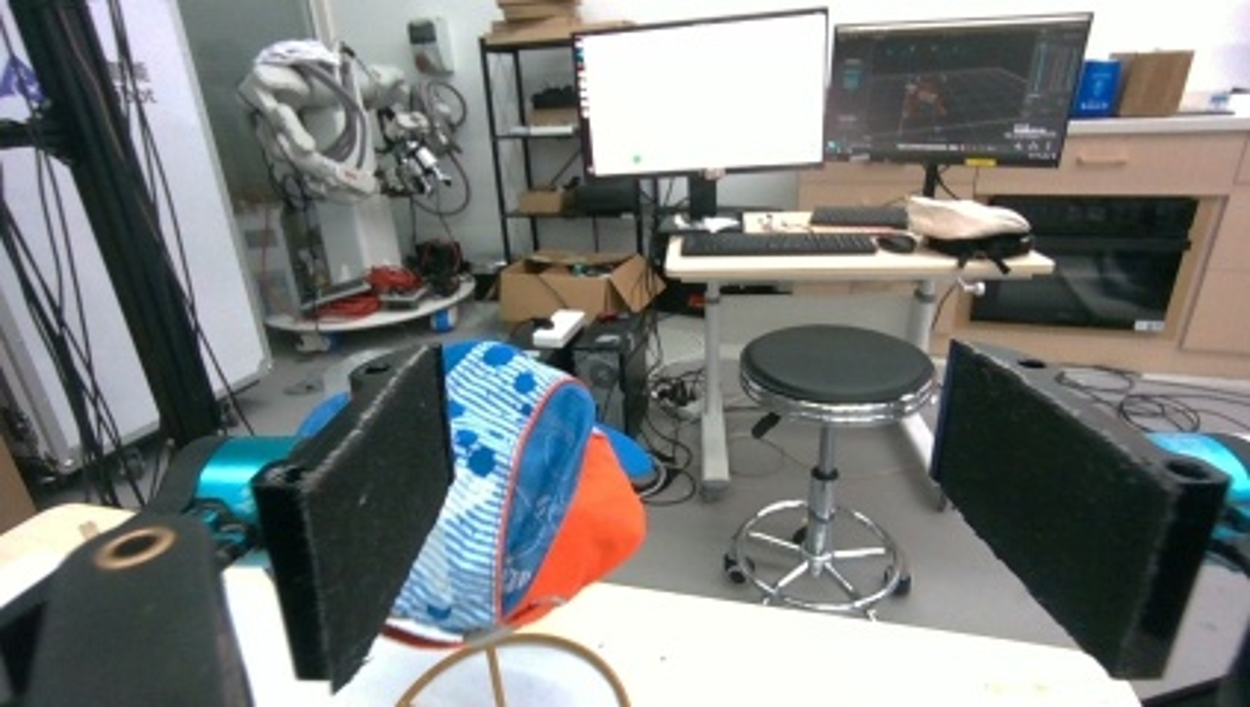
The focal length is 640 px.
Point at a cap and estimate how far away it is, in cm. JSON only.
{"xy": [517, 472], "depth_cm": 26.4}
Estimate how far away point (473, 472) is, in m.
0.256
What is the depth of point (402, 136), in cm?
295.3
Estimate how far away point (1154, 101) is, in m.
1.956
